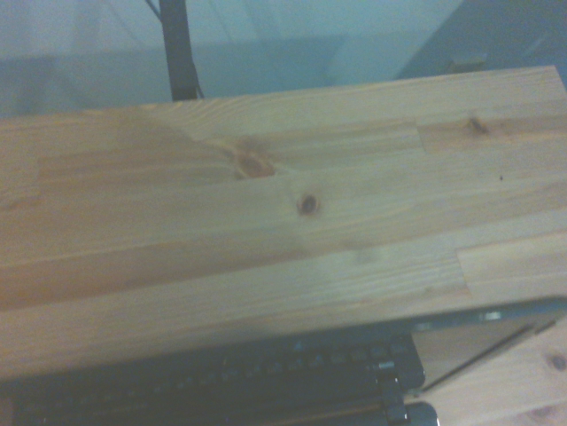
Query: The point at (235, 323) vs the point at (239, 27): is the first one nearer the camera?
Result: Yes
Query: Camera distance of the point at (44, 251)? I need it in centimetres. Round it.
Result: Approx. 43 cm
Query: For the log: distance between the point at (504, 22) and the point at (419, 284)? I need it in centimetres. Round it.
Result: Approx. 77 cm
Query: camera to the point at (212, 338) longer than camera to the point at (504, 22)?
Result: No
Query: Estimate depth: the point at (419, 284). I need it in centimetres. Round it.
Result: Approx. 47 cm
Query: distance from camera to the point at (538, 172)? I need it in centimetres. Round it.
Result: Approx. 53 cm
